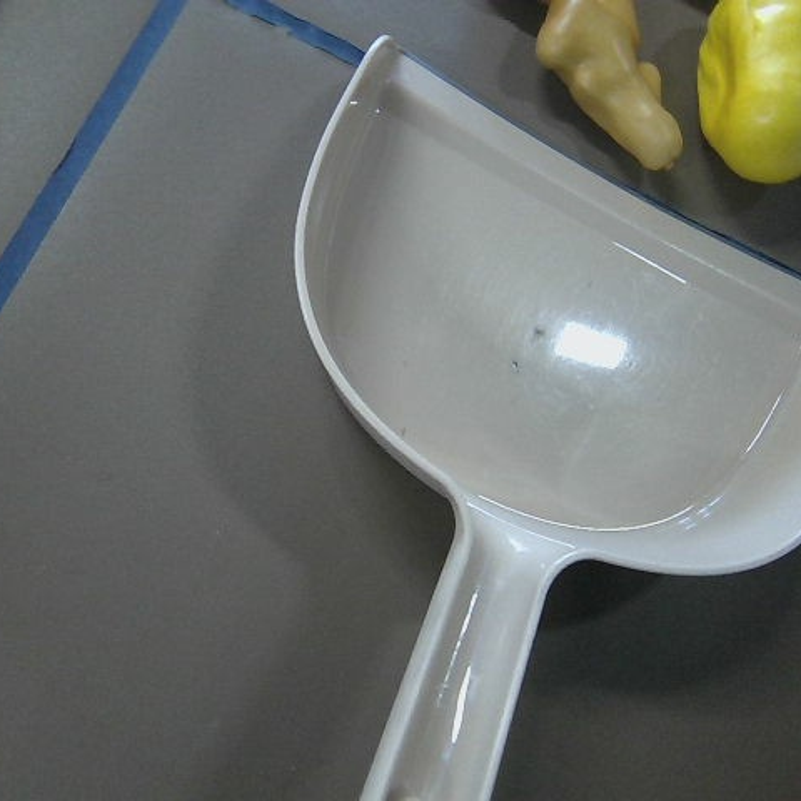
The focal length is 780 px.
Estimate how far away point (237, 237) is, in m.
0.298
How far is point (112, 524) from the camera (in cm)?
26.9
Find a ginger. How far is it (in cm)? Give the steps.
Location: (589, 37)
Opposite edges: (573, 97), (655, 67)
Size in the image = √((655 − 573)² + (97 − 67)²) = 87 px
Actual size ≈ 3.8 cm
Depth = focal length × actual size / size in the image = 780 × 3.8 / 87 = 34.1 cm
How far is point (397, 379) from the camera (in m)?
0.297
